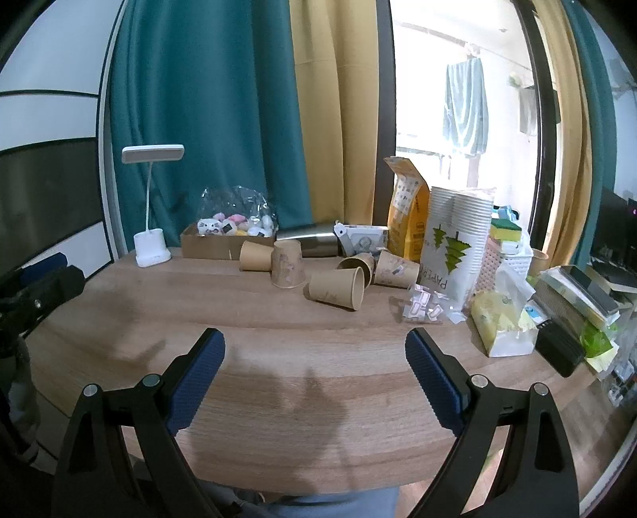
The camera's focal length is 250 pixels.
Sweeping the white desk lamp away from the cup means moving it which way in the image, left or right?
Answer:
Left.
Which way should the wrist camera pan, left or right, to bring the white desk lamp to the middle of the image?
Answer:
Left.
